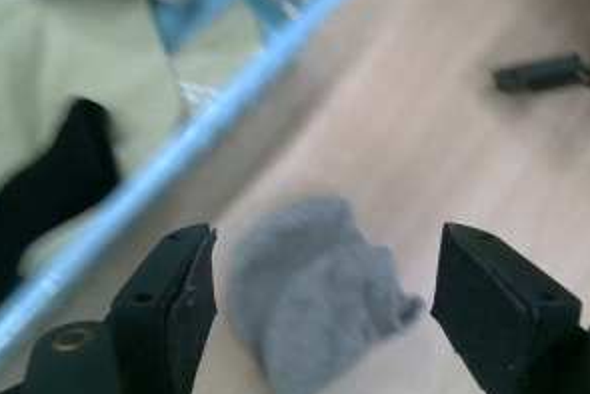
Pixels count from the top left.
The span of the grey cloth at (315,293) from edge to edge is 7.7 centimetres.
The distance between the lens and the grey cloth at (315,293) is 19.2 centimetres.
